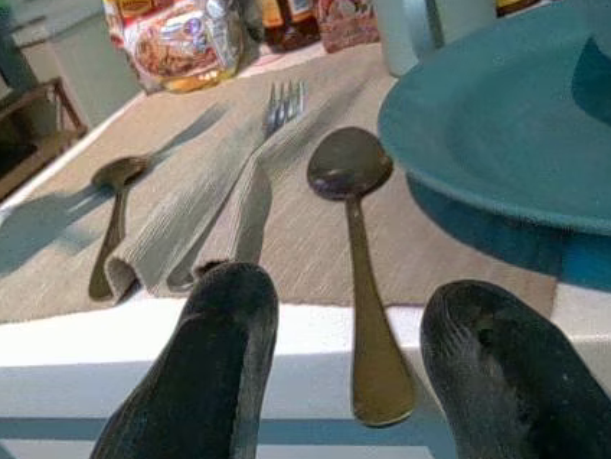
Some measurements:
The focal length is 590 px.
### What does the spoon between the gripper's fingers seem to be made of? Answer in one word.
Metal

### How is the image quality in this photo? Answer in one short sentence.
The picture is somewhat grainy and soft, but the main objects are easy to make out.

### The folded napkin seen at <188, 212> — depth in inches?
Roughly 11.9 inches.

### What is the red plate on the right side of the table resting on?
The plate is teal, not red; it's on a beige placemat or cloth.

